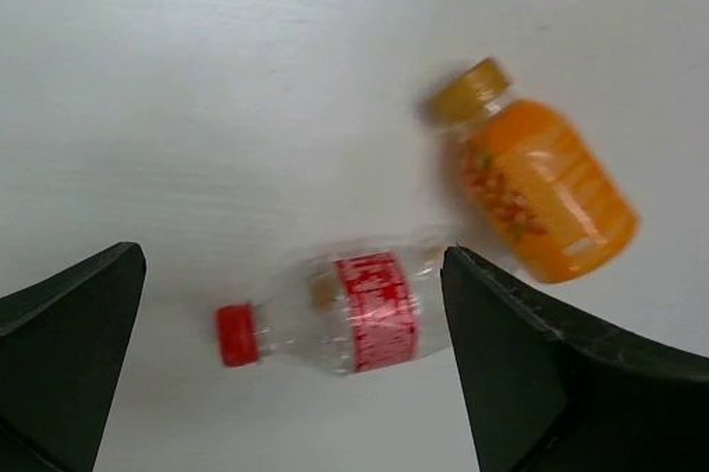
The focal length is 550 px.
> Grasp planning: width of the orange bottle near [548, 197]? Give it in inches.
About 2.2 inches, judging by the image.
> Give me a length estimate for the orange bottle near [548, 197]. Give it in inches.
Probably 4.5 inches.
> What's the z-distance of the orange bottle near [548, 197] from the camera? Give it in inches.
About 10.4 inches from the camera.
